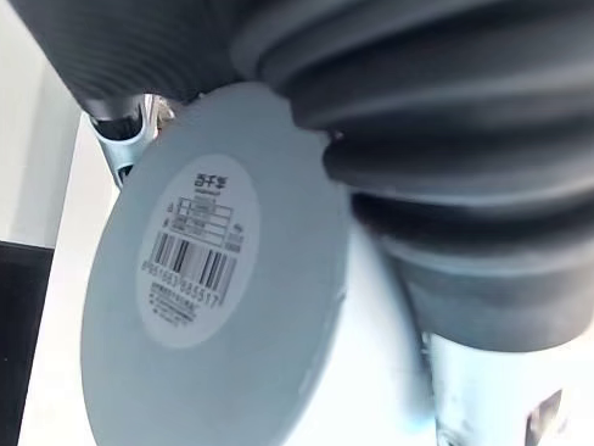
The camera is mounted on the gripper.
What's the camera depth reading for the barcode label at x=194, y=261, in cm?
roughly 8.1 centimetres

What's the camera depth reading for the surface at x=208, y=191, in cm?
roughly 8.3 centimetres

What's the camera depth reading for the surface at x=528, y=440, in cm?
roughly 7.3 centimetres

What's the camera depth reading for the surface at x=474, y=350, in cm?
roughly 6.6 centimetres

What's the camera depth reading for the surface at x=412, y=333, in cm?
roughly 7.3 centimetres

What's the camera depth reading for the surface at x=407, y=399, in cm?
roughly 7.5 centimetres

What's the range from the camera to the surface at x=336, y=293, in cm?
roughly 6.0 centimetres

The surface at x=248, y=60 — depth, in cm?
roughly 6.4 centimetres

